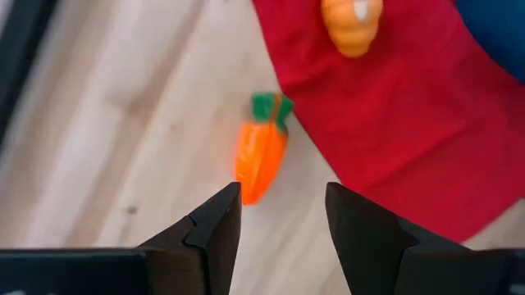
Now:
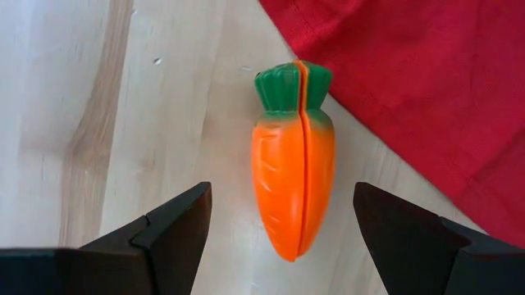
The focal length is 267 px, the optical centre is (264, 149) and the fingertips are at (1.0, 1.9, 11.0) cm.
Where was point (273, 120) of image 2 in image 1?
[256, 121]
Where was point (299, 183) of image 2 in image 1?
[260, 160]
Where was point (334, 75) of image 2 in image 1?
[296, 106]
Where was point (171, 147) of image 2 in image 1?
[193, 121]
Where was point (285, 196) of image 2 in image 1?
[251, 166]
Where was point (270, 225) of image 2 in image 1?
[239, 178]
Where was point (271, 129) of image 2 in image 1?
[253, 126]
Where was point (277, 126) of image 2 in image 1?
[257, 125]
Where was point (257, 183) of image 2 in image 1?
[237, 155]
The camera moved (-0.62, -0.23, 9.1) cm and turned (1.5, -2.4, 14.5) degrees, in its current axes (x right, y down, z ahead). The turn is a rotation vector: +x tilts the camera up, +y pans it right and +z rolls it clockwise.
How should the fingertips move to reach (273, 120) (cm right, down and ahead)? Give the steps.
Match in image 1: (256, 121)
Lens distortion: small
Corrected for the turn = (256, 121) rotated by (-1.5, 2.4, -14.5) degrees = (261, 129)
Shift in x = 261 - 273 = -12 px
Pixels from centre = 261 - 264 = -3 px
Depth = (focal length * move right - pixels from centre * move ahead) / shift = (267 * (-0.62) - (-3) * 9.1) / (-12) = (-165.54 - (-27.3)) / (-12) = -138.24 / (-12) = 11.5 cm
Right of the camera = (x - centre x) * depth / focal length = (273 - 264) * 11.5 / 267 = 0.4 cm
Down from the camera = (y - centre y) * depth / focal length = (120 - 149) * 11.5 / 267 = -1.2 cm
From the fingertips = (right, down, depth) - fingertips = (0.4, -1.2, 11.5) - (1.0, 1.9, 11.0) = (-0.6, -3.1, 0.5) cm
Between the fingers? no
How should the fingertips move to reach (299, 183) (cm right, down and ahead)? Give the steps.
Match in image 1: (260, 160)
Lens distortion: small
Corrected for the turn = (260, 160) rotated by (-1.5, 2.4, -14.5) degrees = (275, 166)
Shift in x = 275 - 299 = -24 px
Pixels from centre = 275 - 264 = 11 px
Depth = (focal length * move right - pixels from centre * move ahead) / shift = (267 * (-0.62) - 11 * 9.1) / (-24) = (-165.54 - 100.1) / (-24) = -265.64 / (-24) = 11.1 cm
Right of the camera = (x - centre x) * depth / focal length = (299 - 264) * 11.1 / 267 = 1.5 cm
Down from the camera = (y - centre y) * depth / focal length = (183 - 149) * 11.1 / 267 = 1.4 cm
From the fingertips = (right, down, depth) - fingertips = (1.5, 1.4, 11.1) - (1.0, 1.9, 11.0) = (0.5, -0.5, 0.1) cm
Between the fingers? yes
